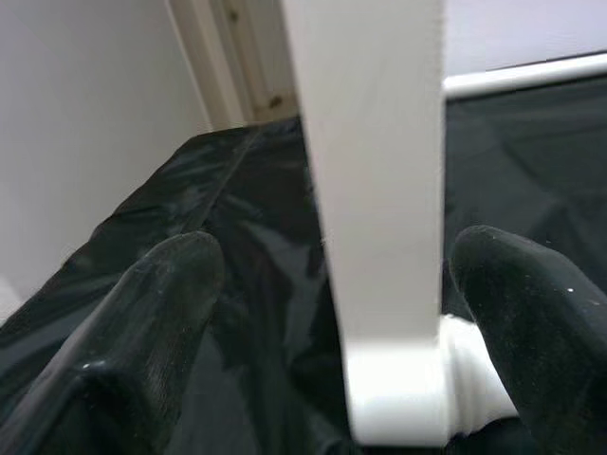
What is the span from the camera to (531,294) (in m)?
0.069

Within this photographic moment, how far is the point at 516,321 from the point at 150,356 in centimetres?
6.8

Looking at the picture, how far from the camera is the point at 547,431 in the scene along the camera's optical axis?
66mm

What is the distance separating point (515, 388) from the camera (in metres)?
0.074

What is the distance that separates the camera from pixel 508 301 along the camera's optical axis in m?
0.076

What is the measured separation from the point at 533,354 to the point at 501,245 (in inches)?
0.85

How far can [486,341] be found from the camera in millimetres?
85

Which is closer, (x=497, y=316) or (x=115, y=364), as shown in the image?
(x=115, y=364)

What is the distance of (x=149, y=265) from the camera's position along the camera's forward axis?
2.88 inches

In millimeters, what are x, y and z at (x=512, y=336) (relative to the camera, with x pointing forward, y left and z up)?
(76, -41, -21)

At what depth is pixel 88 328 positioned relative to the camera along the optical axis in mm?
60

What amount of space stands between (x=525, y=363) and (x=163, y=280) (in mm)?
70

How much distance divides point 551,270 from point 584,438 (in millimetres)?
26

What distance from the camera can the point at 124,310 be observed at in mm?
64

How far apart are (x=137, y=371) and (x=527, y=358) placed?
0.226 ft

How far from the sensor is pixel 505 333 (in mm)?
78

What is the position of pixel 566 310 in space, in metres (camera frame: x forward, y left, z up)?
(0.062, -0.042, -0.013)

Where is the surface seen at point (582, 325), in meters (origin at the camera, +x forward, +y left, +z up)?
(0.059, -0.043, -0.015)
